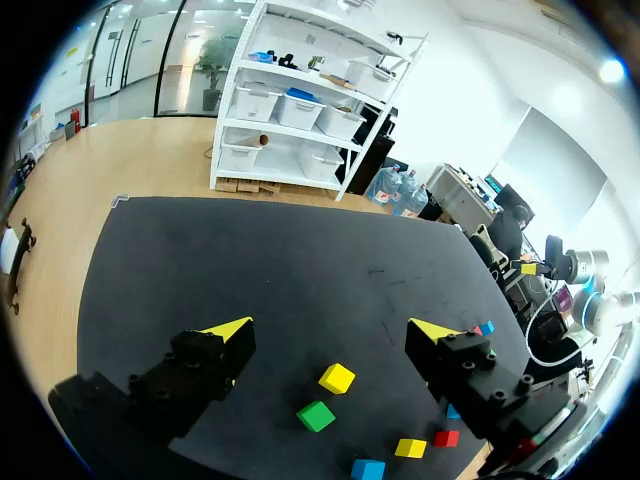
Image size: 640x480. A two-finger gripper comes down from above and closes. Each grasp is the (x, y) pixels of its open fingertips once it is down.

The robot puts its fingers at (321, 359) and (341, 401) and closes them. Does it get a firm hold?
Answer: Yes

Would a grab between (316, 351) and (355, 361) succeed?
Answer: No

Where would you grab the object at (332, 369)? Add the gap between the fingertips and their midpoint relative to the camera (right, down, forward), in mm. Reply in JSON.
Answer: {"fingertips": [[317, 368], [348, 389]], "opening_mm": 54, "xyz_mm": [5, 178, 235]}

